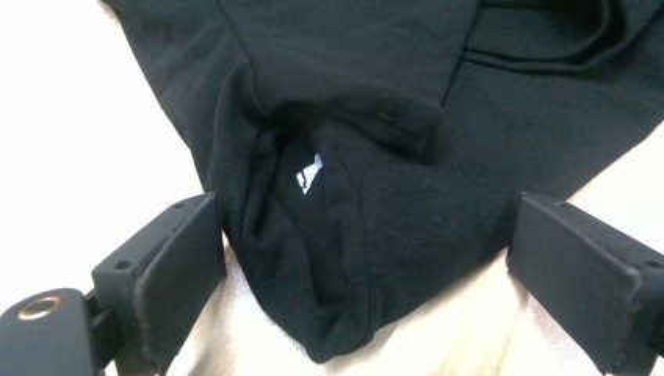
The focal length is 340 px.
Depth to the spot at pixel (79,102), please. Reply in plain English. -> From the lens, the spot at pixel (79,102) is about 0.13 meters away.
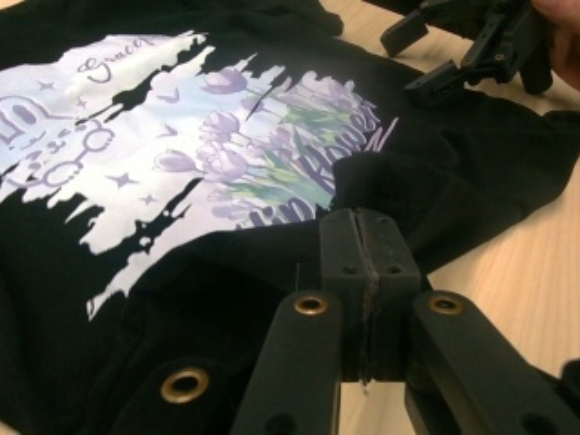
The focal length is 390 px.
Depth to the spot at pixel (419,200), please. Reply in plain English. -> From the lens, the spot at pixel (419,200) is about 0.21 meters away.
